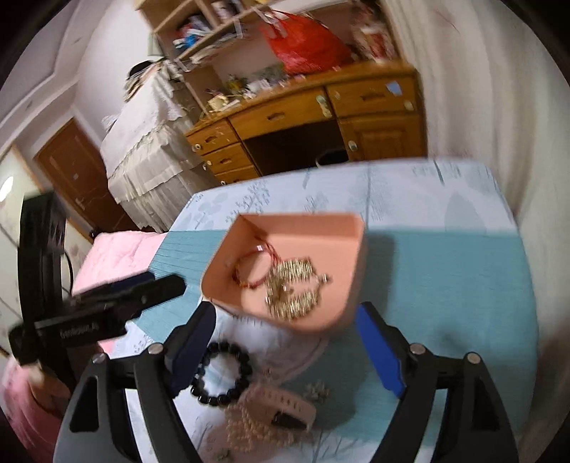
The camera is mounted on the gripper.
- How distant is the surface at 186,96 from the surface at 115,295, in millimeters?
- My estimate is 1444mm.
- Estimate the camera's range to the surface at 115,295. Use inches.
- It's about 4.6in away.
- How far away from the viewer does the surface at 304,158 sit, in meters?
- 1.327m, roughly.
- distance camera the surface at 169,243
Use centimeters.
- About 44.4cm from the camera.
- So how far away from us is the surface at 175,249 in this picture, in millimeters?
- Looks like 419mm.
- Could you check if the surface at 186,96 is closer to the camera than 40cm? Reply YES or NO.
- NO
